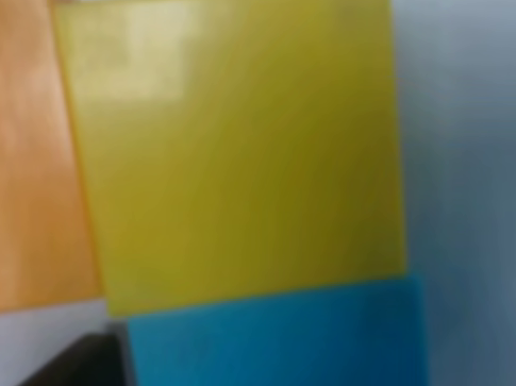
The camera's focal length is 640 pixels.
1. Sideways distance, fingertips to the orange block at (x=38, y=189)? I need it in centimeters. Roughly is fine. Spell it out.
Left by four centimetres
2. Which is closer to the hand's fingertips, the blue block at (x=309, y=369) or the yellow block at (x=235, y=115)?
The blue block
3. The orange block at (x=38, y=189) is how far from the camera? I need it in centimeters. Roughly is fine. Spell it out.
Nine centimetres
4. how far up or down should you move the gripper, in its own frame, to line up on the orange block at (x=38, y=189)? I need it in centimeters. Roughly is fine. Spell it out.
Up by four centimetres
